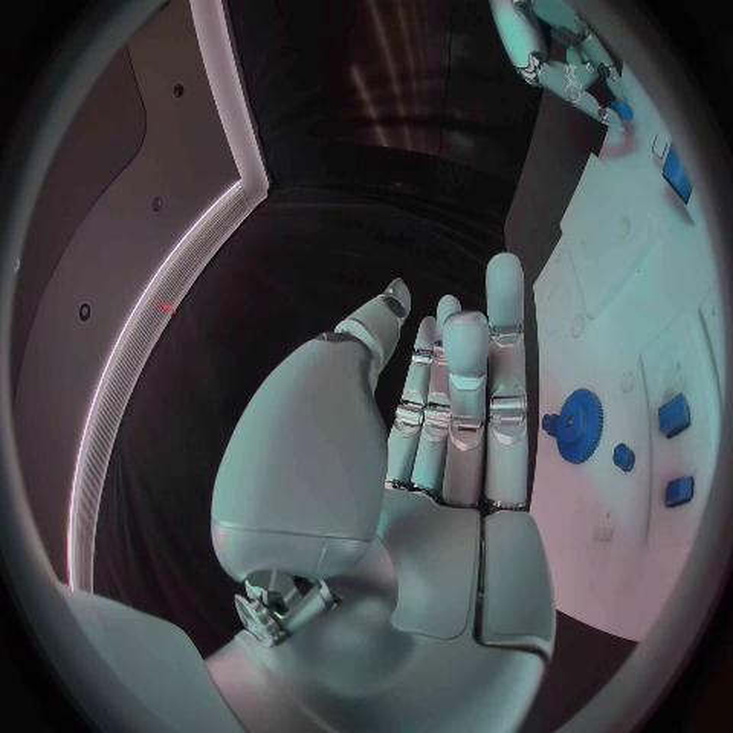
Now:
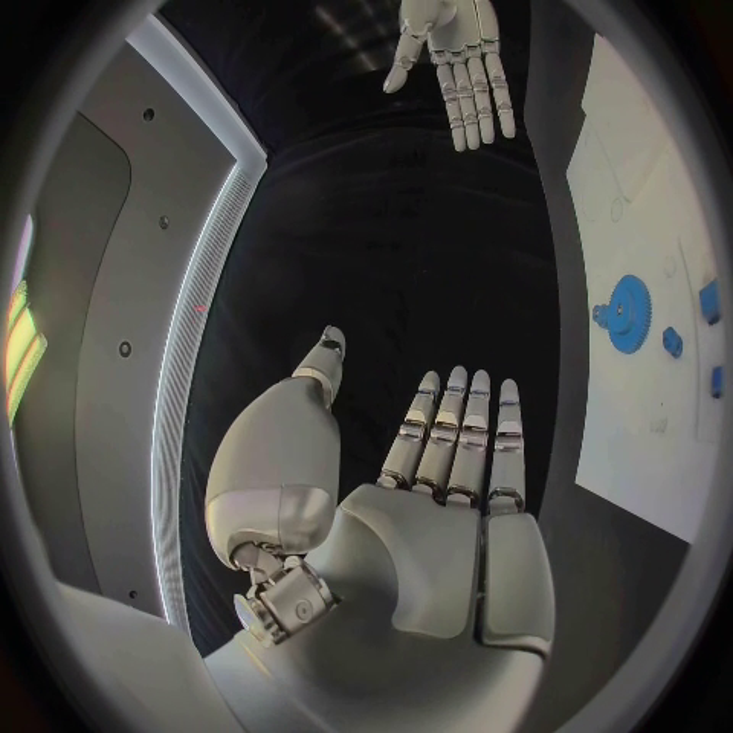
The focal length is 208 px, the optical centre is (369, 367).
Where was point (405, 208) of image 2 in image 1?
[381, 283]
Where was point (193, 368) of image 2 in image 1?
[144, 364]
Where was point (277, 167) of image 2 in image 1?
[275, 201]
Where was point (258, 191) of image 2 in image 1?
[252, 217]
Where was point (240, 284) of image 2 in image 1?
[210, 300]
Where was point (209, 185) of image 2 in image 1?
[210, 189]
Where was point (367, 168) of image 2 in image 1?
[355, 234]
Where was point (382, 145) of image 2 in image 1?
[374, 218]
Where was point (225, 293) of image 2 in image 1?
[194, 303]
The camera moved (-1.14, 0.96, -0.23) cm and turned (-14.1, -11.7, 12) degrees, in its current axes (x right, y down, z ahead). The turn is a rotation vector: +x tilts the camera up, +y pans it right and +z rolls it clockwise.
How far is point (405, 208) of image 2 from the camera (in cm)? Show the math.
In image 1: (381, 283)
Lens distortion: too large to triangulate
Depth by eye: about 67.2 cm
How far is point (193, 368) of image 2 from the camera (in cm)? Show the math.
In image 1: (144, 364)
Lens distortion: too large to triangulate
Depth by eye: about 97.7 cm
